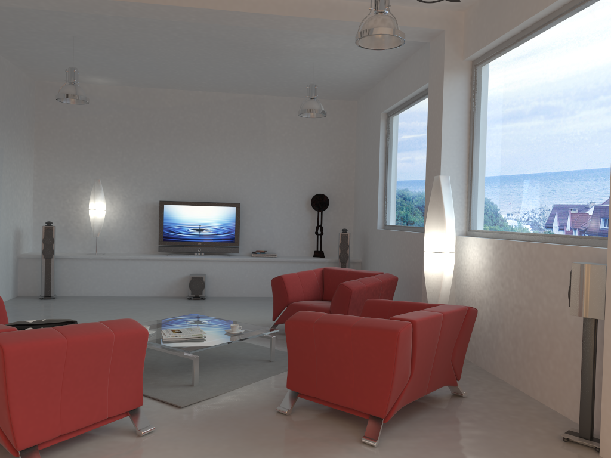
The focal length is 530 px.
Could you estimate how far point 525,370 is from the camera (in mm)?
4195

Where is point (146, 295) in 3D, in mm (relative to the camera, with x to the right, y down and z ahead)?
(-2576, 1078, 8573)

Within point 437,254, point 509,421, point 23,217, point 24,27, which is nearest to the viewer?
point 509,421

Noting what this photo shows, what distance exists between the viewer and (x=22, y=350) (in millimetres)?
2592

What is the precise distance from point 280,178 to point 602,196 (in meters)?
6.42

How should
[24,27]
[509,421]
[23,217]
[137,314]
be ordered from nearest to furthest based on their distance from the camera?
[509,421], [24,27], [137,314], [23,217]

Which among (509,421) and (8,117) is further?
(8,117)

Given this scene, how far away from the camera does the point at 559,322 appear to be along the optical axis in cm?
380

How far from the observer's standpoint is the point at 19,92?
8115 mm

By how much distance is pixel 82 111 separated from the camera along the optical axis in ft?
29.3

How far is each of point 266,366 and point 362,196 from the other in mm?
4938

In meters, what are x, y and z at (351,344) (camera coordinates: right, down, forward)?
(0.29, 0.73, 3.32)

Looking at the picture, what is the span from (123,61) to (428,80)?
4.28m

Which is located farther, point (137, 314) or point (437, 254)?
point (137, 314)

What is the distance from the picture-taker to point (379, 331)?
3170 mm

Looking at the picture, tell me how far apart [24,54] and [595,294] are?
7548 mm

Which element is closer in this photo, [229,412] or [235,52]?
[229,412]

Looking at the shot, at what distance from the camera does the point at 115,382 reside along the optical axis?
10.3ft

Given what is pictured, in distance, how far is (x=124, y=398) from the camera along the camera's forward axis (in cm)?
320

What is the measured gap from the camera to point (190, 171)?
9222 mm

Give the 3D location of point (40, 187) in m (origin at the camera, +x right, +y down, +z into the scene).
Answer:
(-4.43, -0.69, 8.83)

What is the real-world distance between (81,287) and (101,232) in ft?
3.45

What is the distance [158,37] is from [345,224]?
466 centimetres
